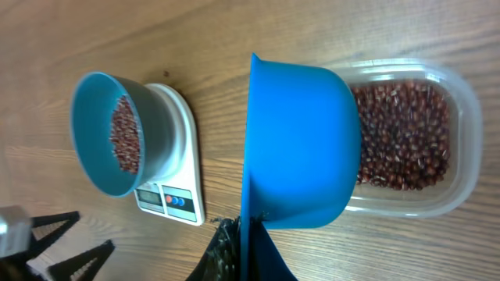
Compute the distance between the fingertips and the white scale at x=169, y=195. No need to be exact. Don't use digits. -> Fourteen inches
How far must you still advance to be level with the blue bowl at x=101, y=88? No need to be exact. Don't use digits. -> Eleven inches
In this picture, the blue bowl at x=101, y=88 is left of the gripper or right? -> Left
